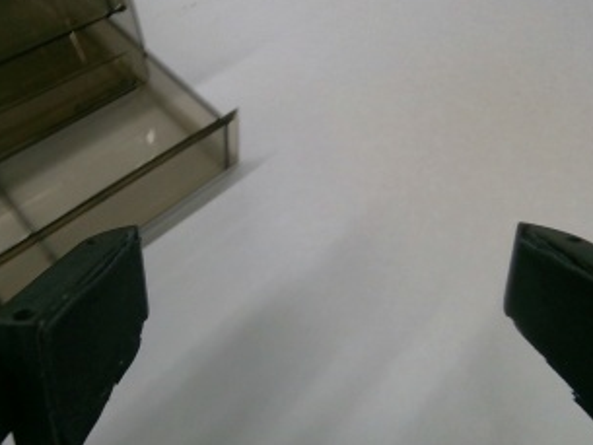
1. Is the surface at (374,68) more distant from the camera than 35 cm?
No
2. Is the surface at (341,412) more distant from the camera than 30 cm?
No
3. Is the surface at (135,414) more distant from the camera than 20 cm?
No
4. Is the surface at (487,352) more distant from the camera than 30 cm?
No
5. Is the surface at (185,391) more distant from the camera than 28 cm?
No
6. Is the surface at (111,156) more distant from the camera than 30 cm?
No
